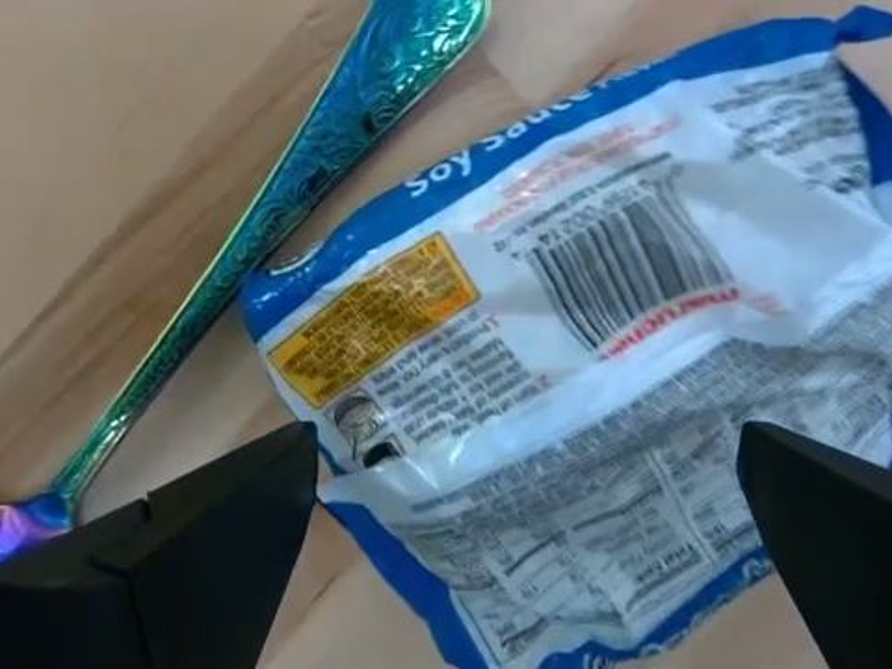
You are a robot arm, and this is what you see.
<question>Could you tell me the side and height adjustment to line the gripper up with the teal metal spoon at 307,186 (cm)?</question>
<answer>Left 4 centimeters; up 4 centimeters</answer>
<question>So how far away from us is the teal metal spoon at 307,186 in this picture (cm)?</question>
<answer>12 centimeters</answer>
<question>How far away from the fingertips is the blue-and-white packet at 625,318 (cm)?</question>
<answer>3 centimeters</answer>
